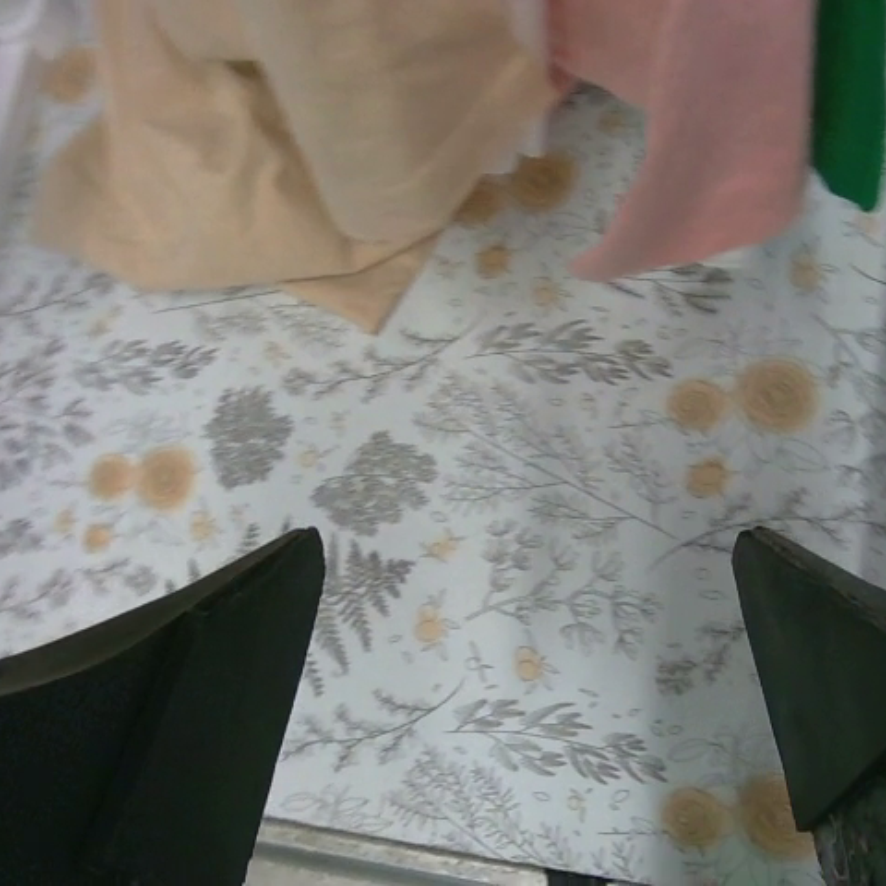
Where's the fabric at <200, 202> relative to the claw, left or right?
left
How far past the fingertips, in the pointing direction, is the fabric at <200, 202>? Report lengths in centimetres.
26.7
